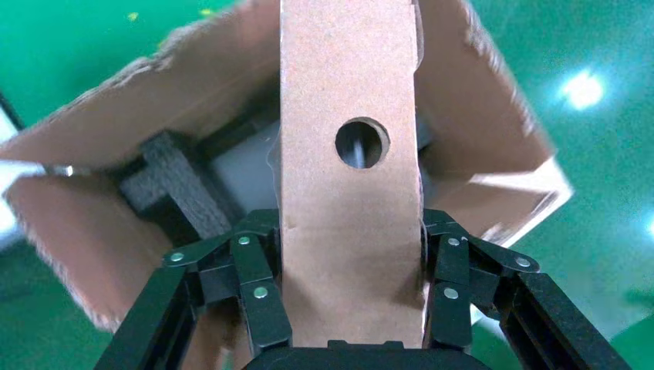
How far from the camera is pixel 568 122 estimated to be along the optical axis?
1.811 feet

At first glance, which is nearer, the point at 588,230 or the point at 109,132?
the point at 109,132

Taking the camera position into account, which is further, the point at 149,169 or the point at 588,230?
the point at 588,230

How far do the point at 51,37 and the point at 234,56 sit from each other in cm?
31.5

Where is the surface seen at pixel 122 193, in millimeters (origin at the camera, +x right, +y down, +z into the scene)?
(-240, 6, 387)

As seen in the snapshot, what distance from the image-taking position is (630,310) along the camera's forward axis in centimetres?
60.3

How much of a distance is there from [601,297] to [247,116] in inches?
26.84

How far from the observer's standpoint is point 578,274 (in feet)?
1.914

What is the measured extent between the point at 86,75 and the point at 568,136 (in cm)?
73.9

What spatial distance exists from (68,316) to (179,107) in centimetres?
37.6

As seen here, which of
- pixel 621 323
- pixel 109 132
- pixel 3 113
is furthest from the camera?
pixel 621 323

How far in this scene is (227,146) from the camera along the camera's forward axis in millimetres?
483

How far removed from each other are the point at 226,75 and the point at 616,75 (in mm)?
624

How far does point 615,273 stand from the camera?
0.592 meters

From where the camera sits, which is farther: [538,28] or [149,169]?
[538,28]

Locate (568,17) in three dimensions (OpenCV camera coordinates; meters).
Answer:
(0.382, -0.275, 0.533)

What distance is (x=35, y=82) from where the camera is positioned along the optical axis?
445 mm

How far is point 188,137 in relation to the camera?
43.2 centimetres

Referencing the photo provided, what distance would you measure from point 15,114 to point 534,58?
29.93 inches

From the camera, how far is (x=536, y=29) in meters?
0.529

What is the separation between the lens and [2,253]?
1.514ft

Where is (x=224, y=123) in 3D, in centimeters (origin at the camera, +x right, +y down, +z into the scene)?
(-14.6, -9.1, 47.1)

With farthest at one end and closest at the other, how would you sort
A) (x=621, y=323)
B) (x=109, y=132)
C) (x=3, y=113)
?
1. (x=621, y=323)
2. (x=3, y=113)
3. (x=109, y=132)
